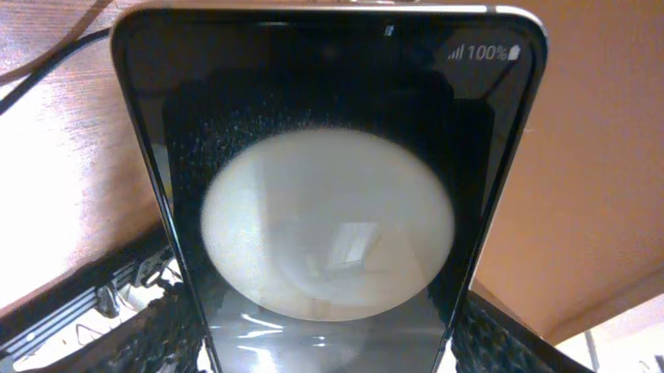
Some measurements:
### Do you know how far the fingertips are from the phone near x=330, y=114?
0.058 m

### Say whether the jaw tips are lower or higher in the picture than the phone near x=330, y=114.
lower

